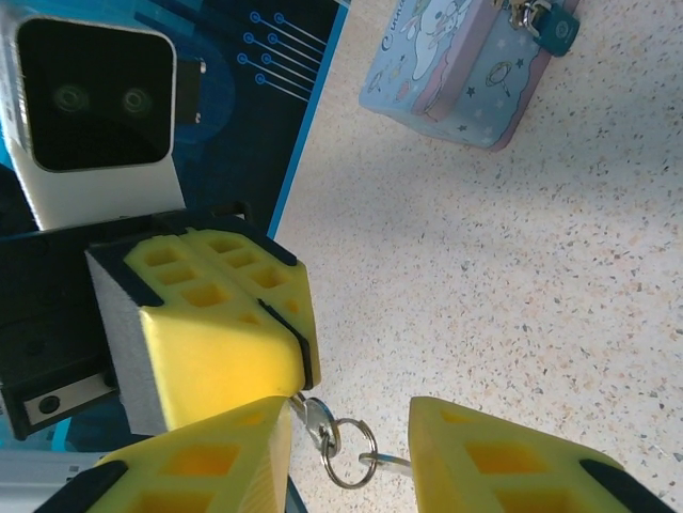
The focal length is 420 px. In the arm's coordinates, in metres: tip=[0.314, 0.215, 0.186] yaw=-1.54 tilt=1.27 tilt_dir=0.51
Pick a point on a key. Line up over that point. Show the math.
Key: pixel (312, 415)
Spot straight below the gripper: right of the image
Offset right in the image: about -0.012 m
Offset up in the image: about 0.002 m
Image right, in the arm's axes = (cos(yaw), sin(yaw)) = (cos(-1.54), sin(-1.54)) = (0.031, -1.000)
Image up, in the arm's axes = (-sin(yaw), cos(yaw)) = (1.000, 0.031)
Move = offset right * image right + offset up * image up = -0.012 * (0.031, -1.000) + 0.002 * (1.000, 0.031) = (0.002, 0.012) m
Goal = tip + move = (0.314, 0.215) + (0.002, 0.012) = (0.316, 0.227) m
Distance to move = sqrt(0.002^2 + 0.012^2) = 0.012 m
Lined up to begin with (within 0.02 m)? 0.012 < 0.02, so yes
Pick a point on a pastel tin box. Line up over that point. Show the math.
Pastel tin box: pixel (448, 75)
Spot straight below the gripper: right of the image
Offset right in the image: about -0.022 m
Offset up in the image: about 0.228 m
Image right, in the arm's axes = (cos(yaw), sin(yaw)) = (cos(-1.54), sin(-1.54)) = (0.031, -1.000)
Image up, in the arm's axes = (-sin(yaw), cos(yaw)) = (1.000, 0.031)
Move = offset right * image right + offset up * image up = -0.022 * (0.031, -1.000) + 0.228 * (1.000, 0.031) = (0.227, 0.029) m
Goal = tip + move = (0.314, 0.215) + (0.227, 0.029) = (0.541, 0.244) m
Distance to move = sqrt(0.227^2 + 0.029^2) = 0.229 m
Lined up to begin with (within 0.02 m)? 0.229 >= 0.02, so no
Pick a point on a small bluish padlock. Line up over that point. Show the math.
Small bluish padlock: pixel (550, 27)
Spot straight below the gripper: right of the image
Offset right in the image: about 0.028 m (measured in the arm's xy plane; from this camera angle, the point appears left of the landing spot)
Offset up in the image: about 0.257 m
Image right, in the arm's axes = (cos(yaw), sin(yaw)) = (cos(-1.54), sin(-1.54)) = (0.031, -1.000)
Image up, in the arm's axes = (-sin(yaw), cos(yaw)) = (1.000, 0.031)
Move = offset right * image right + offset up * image up = 0.028 * (0.031, -1.000) + 0.257 * (1.000, 0.031) = (0.258, -0.020) m
Goal = tip + move = (0.314, 0.215) + (0.258, -0.020) = (0.572, 0.195) m
Distance to move = sqrt(0.258^2 + (-0.020)^2) = 0.259 m
Lined up to begin with (within 0.02 m)? 0.259 >= 0.02, so no
